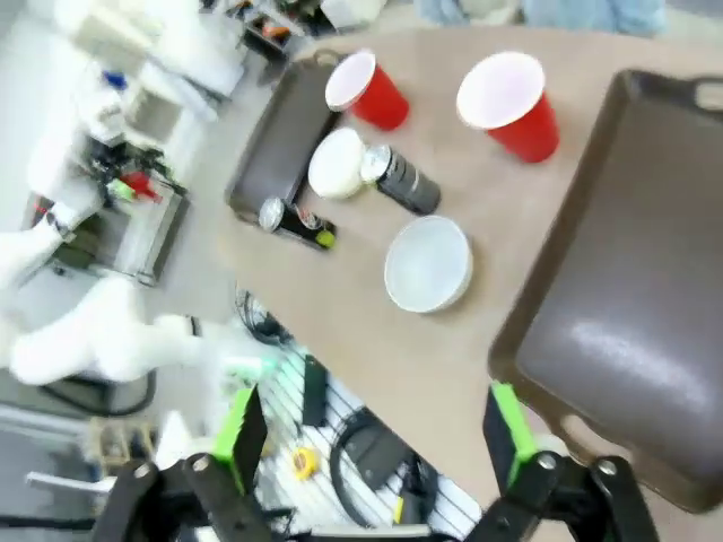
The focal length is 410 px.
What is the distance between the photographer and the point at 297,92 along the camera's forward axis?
2.902ft

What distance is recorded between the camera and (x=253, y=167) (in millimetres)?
920

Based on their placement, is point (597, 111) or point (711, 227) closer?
point (711, 227)

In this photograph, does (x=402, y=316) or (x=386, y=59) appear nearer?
(x=402, y=316)

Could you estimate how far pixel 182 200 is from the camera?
374.3 centimetres

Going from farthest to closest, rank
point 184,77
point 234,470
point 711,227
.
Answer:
point 184,77
point 711,227
point 234,470

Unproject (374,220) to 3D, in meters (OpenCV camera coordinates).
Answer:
(0.011, -0.088, 0.607)

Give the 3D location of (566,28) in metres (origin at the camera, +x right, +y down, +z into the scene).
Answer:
(0.303, -0.382, 0.490)

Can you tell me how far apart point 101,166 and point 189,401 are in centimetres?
260.9

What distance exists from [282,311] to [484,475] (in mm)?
442

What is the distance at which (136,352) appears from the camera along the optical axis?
0.691 meters

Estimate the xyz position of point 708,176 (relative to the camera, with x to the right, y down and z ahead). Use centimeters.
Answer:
(33.9, -10.3, 29.6)

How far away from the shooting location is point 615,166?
373 millimetres

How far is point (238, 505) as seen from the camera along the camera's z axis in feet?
0.258

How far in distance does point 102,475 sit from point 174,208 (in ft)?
8.412

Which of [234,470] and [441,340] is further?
[441,340]

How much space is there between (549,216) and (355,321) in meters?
0.301

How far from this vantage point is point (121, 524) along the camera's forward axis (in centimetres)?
6.9

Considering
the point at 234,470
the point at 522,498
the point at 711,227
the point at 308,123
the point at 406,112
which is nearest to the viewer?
the point at 522,498

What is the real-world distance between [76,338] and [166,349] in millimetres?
195

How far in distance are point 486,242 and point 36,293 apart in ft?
14.657

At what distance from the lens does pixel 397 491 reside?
62.2 cm

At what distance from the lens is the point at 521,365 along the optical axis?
0.398 metres
